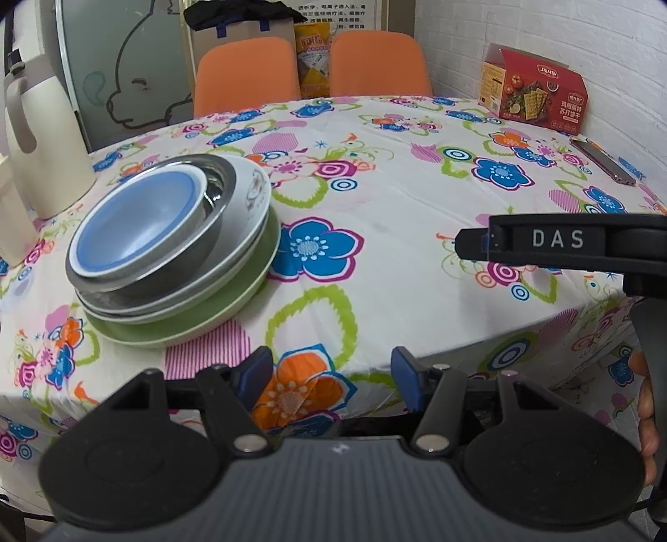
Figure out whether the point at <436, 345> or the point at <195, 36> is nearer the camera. point at <436, 345>
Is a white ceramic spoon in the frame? No
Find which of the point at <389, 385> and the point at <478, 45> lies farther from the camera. point at <478, 45>
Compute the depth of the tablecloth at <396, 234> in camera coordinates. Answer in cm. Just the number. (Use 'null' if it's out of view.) 27.0
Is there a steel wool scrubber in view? No
